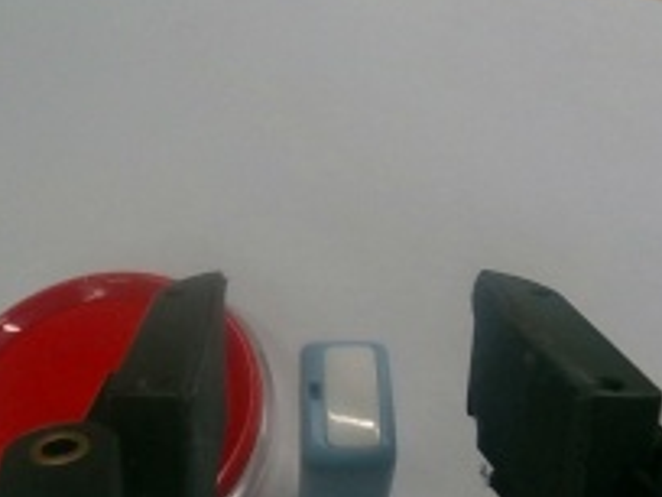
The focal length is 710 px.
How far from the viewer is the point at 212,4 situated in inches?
11.91

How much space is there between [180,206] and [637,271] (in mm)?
136

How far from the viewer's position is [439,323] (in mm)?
189

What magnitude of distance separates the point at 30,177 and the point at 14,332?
78 mm

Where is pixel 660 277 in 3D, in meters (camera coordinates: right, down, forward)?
(0.091, 0.008, 0.200)

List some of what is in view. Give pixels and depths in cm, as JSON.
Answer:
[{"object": "small blue stamp", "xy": [345, 466], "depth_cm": 10.2}]

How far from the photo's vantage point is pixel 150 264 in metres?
0.203

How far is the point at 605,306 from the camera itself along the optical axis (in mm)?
193

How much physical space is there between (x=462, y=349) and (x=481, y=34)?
0.153 meters

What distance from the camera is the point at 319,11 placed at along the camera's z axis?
299mm

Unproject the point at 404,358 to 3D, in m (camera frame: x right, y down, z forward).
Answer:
(0.018, 0.029, 0.181)

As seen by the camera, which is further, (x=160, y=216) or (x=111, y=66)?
(x=111, y=66)

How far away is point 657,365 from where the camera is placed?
7.08 inches

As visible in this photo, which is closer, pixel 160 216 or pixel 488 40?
pixel 160 216

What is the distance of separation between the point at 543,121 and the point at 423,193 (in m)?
0.056

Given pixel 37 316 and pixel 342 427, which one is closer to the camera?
pixel 342 427

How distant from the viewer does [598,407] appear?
7.2 cm

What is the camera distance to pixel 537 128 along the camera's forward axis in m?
0.246
